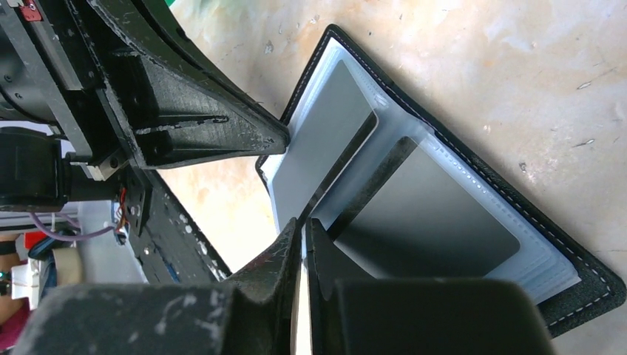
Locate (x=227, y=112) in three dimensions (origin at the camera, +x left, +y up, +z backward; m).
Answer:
(0.046, 0.036, -0.169)

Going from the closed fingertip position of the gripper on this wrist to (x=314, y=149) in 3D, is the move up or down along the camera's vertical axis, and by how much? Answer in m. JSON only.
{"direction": "up", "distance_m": 0.037}

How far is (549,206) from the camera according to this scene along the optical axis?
0.339 feet

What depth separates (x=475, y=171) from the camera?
11.5 centimetres

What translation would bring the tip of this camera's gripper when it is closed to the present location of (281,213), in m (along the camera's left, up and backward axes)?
(0.016, 0.000, -0.046)

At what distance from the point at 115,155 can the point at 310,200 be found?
107 mm

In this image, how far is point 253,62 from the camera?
22.1cm

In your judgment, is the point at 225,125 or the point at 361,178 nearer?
the point at 361,178

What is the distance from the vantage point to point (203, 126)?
17.5cm

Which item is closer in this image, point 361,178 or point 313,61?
point 361,178

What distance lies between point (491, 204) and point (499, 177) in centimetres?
1.0

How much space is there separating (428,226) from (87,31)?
166 mm

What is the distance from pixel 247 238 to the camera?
0.761 ft

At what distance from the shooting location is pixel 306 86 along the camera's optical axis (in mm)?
180

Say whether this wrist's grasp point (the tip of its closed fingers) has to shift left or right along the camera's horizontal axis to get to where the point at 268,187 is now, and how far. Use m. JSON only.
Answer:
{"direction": "left", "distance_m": 0.025}

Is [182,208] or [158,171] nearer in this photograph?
[182,208]

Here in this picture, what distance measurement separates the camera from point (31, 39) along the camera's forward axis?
0.130m

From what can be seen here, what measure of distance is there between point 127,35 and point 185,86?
0.032m

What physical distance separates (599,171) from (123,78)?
0.195 m

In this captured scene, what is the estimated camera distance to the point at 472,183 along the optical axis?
115mm

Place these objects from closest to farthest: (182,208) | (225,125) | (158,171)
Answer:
1. (225,125)
2. (182,208)
3. (158,171)

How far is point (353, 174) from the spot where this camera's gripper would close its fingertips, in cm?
3.3

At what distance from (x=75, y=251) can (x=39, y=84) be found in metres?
0.673

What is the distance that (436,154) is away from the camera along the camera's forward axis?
0.124 meters

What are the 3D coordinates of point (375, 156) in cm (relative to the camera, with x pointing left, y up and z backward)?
(-2.8, 1.0, -14.4)

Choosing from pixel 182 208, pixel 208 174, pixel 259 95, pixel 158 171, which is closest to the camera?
pixel 259 95

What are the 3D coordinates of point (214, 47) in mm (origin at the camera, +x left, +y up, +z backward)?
(82, 108, -261)
